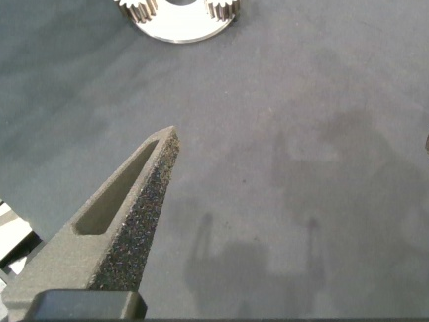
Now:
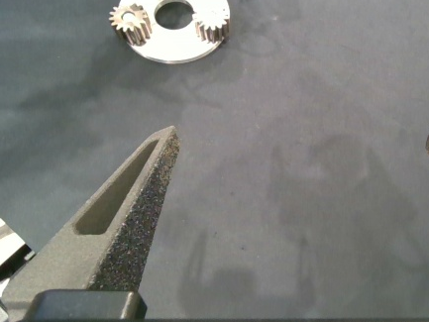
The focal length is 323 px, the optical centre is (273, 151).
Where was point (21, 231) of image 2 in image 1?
[28, 219]
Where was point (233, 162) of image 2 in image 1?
[245, 148]
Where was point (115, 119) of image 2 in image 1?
[121, 102]
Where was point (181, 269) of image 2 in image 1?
[192, 260]
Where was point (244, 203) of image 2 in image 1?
[256, 191]
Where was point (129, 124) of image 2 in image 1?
[135, 107]
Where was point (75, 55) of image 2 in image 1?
[78, 34]
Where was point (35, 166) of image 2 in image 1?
[40, 152]
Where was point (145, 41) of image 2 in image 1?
[150, 17]
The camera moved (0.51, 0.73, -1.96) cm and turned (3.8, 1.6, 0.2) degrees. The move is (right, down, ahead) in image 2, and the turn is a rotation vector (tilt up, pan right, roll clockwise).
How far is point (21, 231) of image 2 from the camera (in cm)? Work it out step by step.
Match in image 1: (28, 219)
Lens distortion: small
Corrected for the turn = (28, 219) rotated by (-3.8, -1.6, -0.2) degrees = (9, 244)
Parallax in y = 244 - 231 = 13 px
Pixels from centre = 244 - 151 = 93 px
Depth = (focal length × move down - pixels from centre × move ahead) / parallax = (323 × 0.73 - 93 × (-1.96)) / 13 = (235.79 - (-182.28)) / 13 = 418.07 / 13 = 32.2 cm
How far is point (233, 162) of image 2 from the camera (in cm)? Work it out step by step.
Match in image 1: (245, 148)
Lens distortion: small
Corrected for the turn = (245, 148) rotated by (-3.8, -1.6, -0.2) degrees = (236, 170)
Parallax in y = 170 - 162 = 8 px, too small to triangulate
Depth ≈ 35.7 cm
